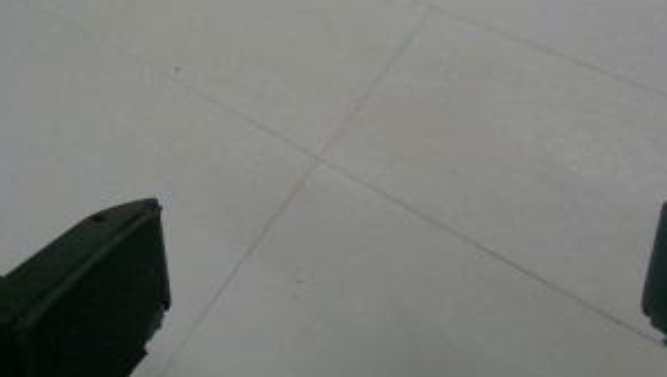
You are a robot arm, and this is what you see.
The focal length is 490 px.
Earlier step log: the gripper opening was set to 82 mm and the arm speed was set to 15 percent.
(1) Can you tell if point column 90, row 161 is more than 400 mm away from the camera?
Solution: no
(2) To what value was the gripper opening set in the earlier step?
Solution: The gripper opening was set to 82 mm.
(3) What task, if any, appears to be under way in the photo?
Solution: Unclear; no object is being handled.
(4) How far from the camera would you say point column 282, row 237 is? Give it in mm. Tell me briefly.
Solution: 189 mm, roughly.
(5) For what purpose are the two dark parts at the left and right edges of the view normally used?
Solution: They are normally used to grasp and hold objects.
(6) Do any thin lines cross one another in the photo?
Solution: Yes, they do.
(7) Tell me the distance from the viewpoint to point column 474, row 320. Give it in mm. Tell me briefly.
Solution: About 164 mm from the camera.
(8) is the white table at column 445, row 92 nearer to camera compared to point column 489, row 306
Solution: no
